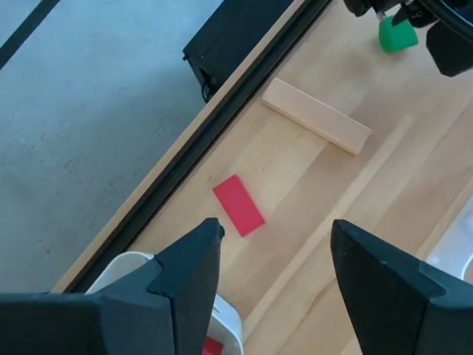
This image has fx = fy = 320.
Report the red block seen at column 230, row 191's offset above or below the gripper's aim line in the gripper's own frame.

down by 2.8 inches

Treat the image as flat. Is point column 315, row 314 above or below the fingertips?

below

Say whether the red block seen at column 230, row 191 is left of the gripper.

yes

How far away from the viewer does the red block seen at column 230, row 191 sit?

13.4 inches

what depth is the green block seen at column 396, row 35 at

13.7 inches

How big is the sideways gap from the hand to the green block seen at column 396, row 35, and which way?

right by 6.0 inches

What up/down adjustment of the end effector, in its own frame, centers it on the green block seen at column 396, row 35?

up by 3.4 inches

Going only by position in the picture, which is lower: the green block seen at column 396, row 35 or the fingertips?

the fingertips

